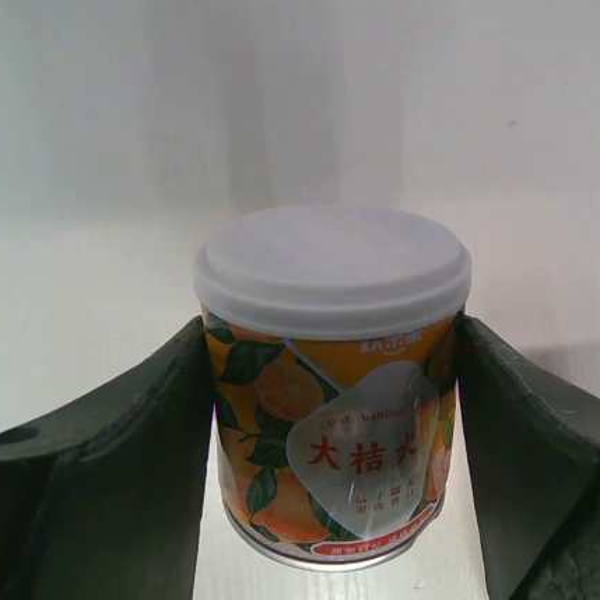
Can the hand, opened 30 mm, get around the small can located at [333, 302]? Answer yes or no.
no

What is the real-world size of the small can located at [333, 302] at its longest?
97 mm

